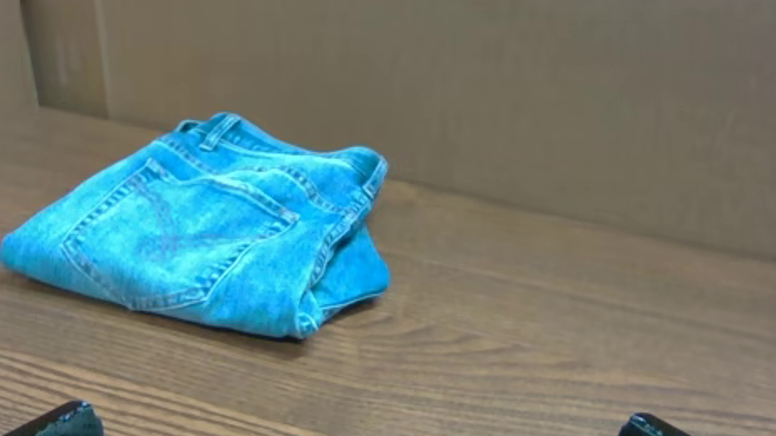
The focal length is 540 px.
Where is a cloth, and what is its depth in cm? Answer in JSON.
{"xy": [211, 234], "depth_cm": 39.0}
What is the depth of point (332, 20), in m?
0.548
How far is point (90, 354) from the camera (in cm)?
32.9
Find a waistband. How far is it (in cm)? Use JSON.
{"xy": [229, 131], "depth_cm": 50.1}
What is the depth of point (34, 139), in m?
0.589
